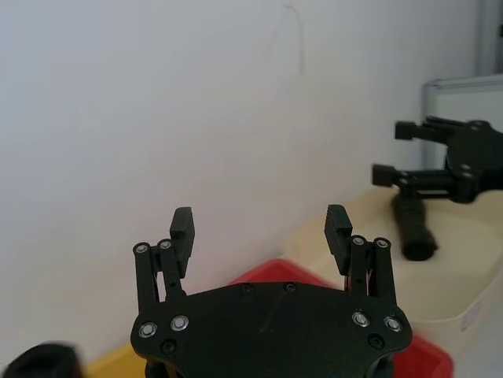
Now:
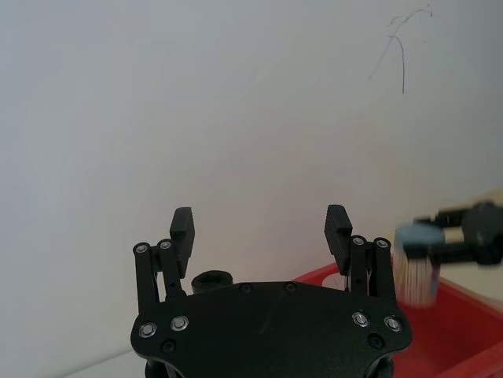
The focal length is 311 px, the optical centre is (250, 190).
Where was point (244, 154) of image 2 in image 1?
[107, 143]
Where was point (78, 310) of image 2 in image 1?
out of view
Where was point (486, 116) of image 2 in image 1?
[379, 106]
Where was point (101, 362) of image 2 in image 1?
out of view
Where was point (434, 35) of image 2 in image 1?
[336, 12]
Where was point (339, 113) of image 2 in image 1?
[236, 93]
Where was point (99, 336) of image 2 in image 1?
out of view
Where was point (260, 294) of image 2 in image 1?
on the gripper
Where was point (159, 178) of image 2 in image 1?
out of view
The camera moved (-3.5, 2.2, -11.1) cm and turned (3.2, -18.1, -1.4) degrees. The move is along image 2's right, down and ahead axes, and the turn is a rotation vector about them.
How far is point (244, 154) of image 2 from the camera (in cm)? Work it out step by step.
Match in image 1: (107, 143)
Lens distortion: small
Corrected for the turn = (107, 143) rotated by (-3.2, 18.1, 1.4) degrees = (215, 162)
Parallax in x = 215 - 244 = -29 px
Pixels from centre = 215 - 250 = -35 px
Depth = (focal length * move right - pixels from centre * move ahead) / parallax = (311 * (-3.5) - (-35) * (-11.1)) / (-29) = (-1088.5 - 388.5) / (-29) = -1477 / (-29) = 50.9 cm
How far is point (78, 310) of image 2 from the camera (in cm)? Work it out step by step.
Match in image 1: out of view, so can't triangulate
Depth by eye ~ 46.2 cm
